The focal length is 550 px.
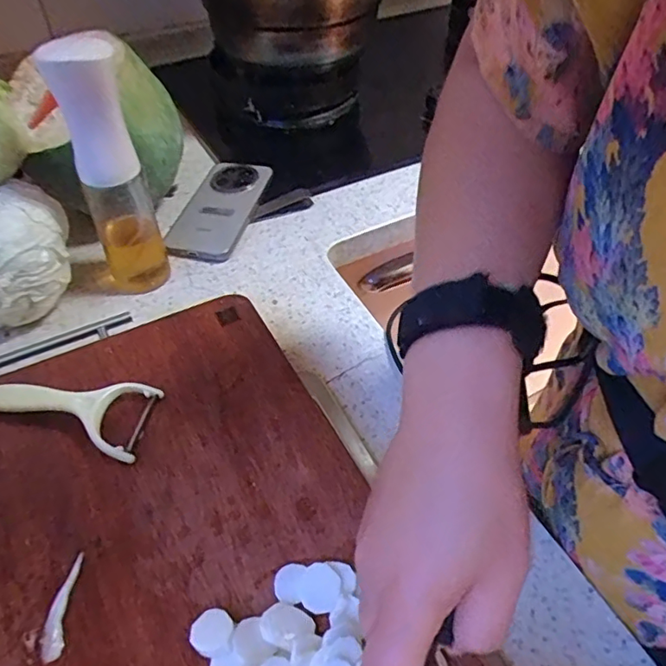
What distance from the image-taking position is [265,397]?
419 mm

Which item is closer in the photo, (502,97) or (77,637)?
(502,97)

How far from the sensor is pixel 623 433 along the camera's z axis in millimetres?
310

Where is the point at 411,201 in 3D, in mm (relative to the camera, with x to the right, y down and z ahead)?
(93, -156, 656)

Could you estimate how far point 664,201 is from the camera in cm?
20.9

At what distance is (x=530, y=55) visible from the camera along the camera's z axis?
0.788 feet

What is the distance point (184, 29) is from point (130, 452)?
2.744 ft

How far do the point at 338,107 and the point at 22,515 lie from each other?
647 millimetres

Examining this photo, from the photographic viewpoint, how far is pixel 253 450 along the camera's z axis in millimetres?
391

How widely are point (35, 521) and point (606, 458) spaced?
1.153 ft

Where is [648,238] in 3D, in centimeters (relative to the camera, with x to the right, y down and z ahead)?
(12.5, -3.8, 22.0)

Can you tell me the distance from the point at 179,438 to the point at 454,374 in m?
0.230

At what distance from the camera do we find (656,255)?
21.9cm

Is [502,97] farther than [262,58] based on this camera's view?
No

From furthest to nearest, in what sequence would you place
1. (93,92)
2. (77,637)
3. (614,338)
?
(93,92) → (77,637) → (614,338)

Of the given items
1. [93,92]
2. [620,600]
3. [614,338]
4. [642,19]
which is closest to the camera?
[642,19]

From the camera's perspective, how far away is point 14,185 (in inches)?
18.32

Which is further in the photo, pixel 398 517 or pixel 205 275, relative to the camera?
pixel 205 275

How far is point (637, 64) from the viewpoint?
201mm

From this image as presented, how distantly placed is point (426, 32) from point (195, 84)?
0.564 metres

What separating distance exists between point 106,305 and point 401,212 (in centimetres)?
33.6

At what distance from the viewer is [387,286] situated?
0.738 m

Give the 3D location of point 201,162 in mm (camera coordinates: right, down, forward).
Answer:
(-163, -213, 689)
